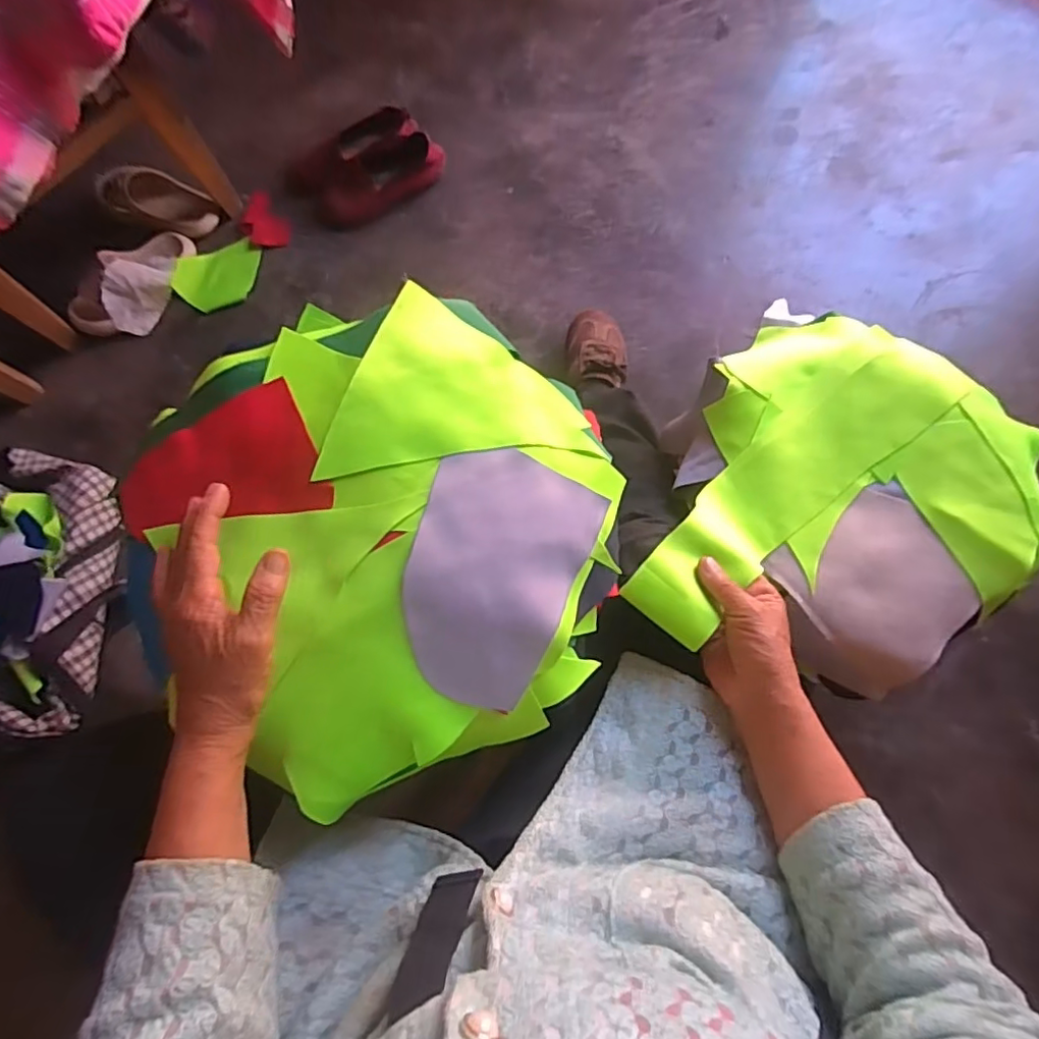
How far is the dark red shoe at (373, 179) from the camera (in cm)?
103.7
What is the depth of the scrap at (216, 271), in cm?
105.2
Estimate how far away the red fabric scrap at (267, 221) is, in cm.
104.6
